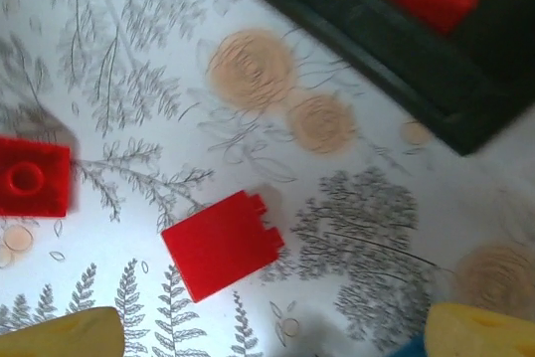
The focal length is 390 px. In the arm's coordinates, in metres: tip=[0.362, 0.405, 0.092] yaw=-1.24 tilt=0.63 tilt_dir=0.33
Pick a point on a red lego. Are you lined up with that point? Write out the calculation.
Red lego: pixel (220, 245)
Spot straight below the gripper: (273, 292)
Gap right in the image ~ -0.021 m
Gap up in the image ~ 0.020 m
Image right, in the arm's axes = (cos(yaw), sin(yaw)) = (cos(-1.24), sin(-1.24)) = (0.325, -0.946)
Image up, in the arm's axes = (-sin(yaw), cos(yaw)) = (0.946, 0.325)
Move = gap right * image right + gap up * image up = -0.021 * (0.325, -0.946) + 0.020 * (0.946, 0.325) = (0.012, 0.026) m
New position = tip + move = (0.362, 0.405) + (0.012, 0.026) = (0.374, 0.431) m
Length of the move = sqrt(0.012**2 + 0.026**2) = 0.029 m
Lined up (within 0.02 m)? 0.029 >= 0.02, so no
